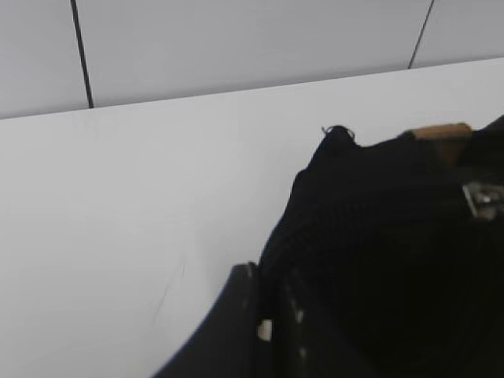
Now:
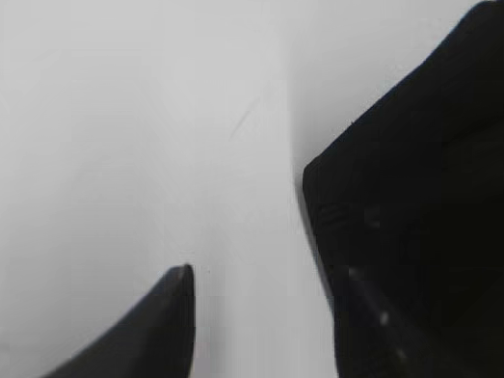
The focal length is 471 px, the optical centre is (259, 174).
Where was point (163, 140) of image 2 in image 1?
[70, 338]
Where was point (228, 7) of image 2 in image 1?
[119, 192]
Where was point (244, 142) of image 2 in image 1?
[153, 315]
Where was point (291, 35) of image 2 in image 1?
[182, 201]
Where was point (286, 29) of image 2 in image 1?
[176, 198]
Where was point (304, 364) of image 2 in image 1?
out of view
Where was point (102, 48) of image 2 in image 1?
out of view
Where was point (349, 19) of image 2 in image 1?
[231, 175]
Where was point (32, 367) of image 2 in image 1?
out of view
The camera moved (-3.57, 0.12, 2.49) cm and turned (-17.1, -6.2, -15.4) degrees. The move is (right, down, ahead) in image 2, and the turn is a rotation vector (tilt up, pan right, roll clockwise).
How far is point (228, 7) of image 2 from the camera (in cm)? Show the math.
In image 1: (119, 192)
Lens distortion: small
Corrected for the turn = (119, 192) rotated by (17.1, 6.2, 15.4) degrees = (187, 19)
Disparity in x = 187 − 228 = -41 px
Pixels from centre = 187 − 259 = -72 px
Depth = (focal length × move right − pixels from centre × move ahead) / disparity = (471 × (-3.57) − (-72) × 2.49) / (-41) = (-1681.47 − (-179.28)) / (-41) = -1502.19 / (-41) = 36.6 cm
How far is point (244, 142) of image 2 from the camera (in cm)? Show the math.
In image 1: (153, 315)
Lens distortion: small
Corrected for the turn = (153, 315) rotated by (17.1, 6.2, 15.4) degrees = (195, 146)
Disparity in x = 195 − 244 = -49 px
Pixels from centre = 195 − 259 = -64 px
Depth = (focal length × move right − pixels from centre × move ahead) / disparity = (471 × (-3.57) − (-64) × 2.49) / (-49) = (-1681.47 − (-159.36)) / (-49) = -1522.11 / (-49) = 31.1 cm
